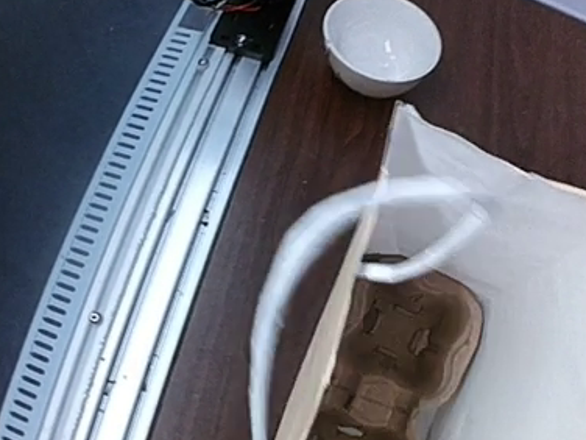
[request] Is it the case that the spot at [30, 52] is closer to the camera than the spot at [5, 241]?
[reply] no
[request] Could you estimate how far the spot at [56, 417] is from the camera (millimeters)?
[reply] 386 millimeters
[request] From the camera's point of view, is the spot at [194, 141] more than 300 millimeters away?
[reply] yes
